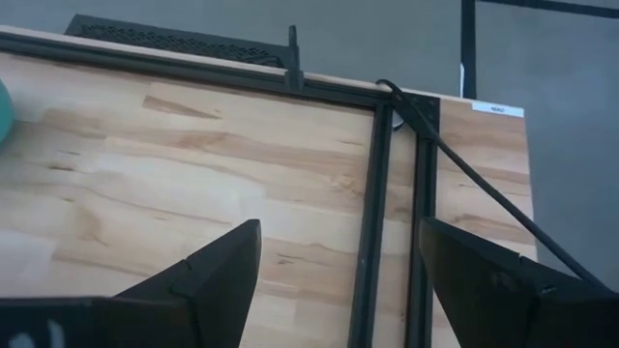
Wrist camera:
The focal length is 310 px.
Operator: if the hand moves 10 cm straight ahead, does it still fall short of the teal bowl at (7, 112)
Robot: yes
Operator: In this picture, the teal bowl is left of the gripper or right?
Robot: left
